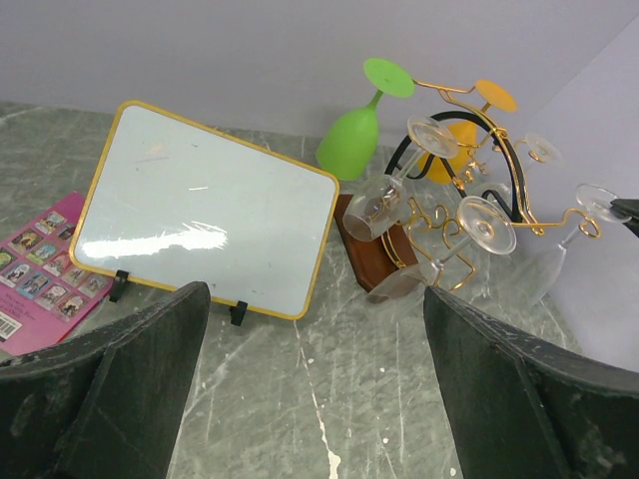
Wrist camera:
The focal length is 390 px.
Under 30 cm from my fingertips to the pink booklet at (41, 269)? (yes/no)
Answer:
no
